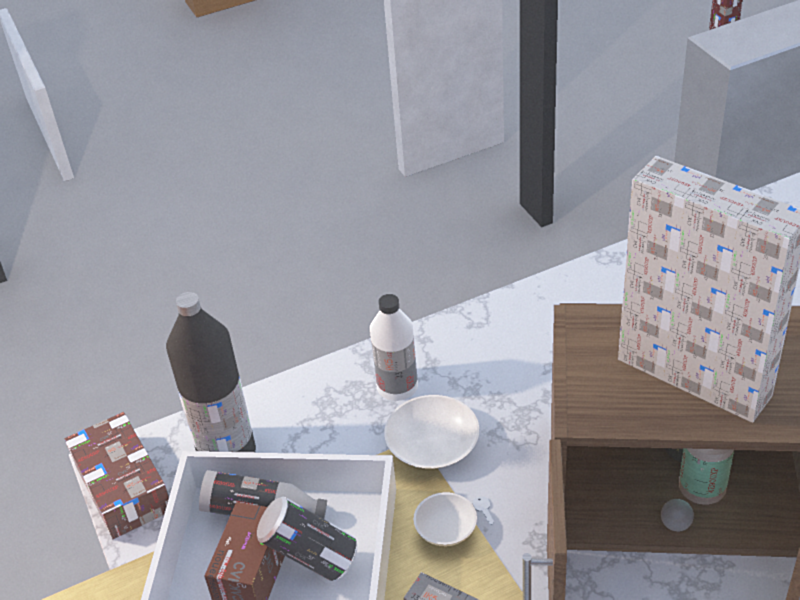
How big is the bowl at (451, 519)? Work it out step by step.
True size ~ 8.6 cm
Edges: (414, 519), (476, 519)
Size in pixels = 476 - 414 = 62 px
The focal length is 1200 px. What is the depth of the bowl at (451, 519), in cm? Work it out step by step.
Depth = focal length * true size / size in pixels = 1200 * 8.6 / 62 = 166.5 cm
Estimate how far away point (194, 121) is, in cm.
406.2
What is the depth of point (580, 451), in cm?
172.7
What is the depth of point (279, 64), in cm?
428.8
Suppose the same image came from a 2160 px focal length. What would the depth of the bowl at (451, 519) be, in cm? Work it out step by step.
Depth = focal length * true size / size in pixels = 2160 * 8.6 / 62 = 299.6 cm
